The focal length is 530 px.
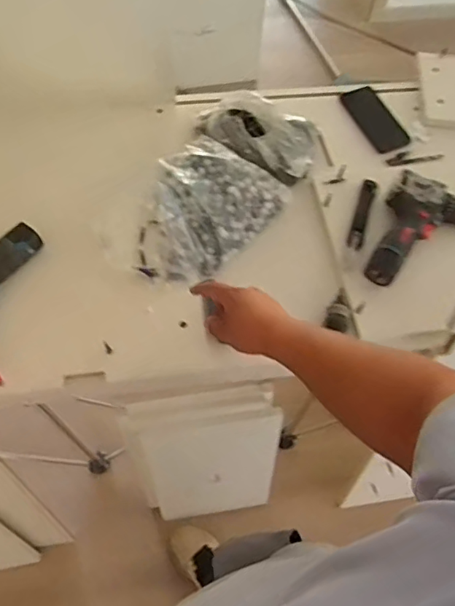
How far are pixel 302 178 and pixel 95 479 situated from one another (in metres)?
1.005

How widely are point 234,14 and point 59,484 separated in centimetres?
171.4

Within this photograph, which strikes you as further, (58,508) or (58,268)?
(58,508)

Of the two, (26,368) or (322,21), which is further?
(322,21)

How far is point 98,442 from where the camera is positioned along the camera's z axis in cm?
147.1

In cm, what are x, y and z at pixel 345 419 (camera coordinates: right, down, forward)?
(12.6, 12.5, 56.3)

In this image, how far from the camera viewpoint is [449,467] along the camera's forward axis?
0.343 meters

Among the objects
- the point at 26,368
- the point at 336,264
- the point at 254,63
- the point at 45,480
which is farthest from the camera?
the point at 254,63

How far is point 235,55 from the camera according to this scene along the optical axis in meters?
2.117

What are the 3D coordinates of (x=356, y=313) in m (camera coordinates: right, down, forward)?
(0.208, 0.018, 0.863)

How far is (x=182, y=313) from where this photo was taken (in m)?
0.841

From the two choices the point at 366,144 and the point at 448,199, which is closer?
the point at 448,199

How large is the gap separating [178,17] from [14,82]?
1257 millimetres

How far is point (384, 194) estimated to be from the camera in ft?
3.090

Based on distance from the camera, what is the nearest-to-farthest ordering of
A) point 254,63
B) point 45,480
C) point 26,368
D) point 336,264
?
point 26,368, point 336,264, point 45,480, point 254,63

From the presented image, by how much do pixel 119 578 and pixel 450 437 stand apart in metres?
1.328

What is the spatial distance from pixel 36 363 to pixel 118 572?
92.7cm

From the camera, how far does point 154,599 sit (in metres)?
1.457

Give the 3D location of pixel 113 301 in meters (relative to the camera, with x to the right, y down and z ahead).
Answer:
(-0.181, -0.002, 0.836)

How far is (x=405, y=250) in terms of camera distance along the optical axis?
87.5 centimetres

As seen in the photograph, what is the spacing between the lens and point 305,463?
4.994 feet

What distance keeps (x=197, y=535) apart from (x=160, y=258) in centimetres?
87.9

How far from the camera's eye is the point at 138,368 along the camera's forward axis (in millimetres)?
804
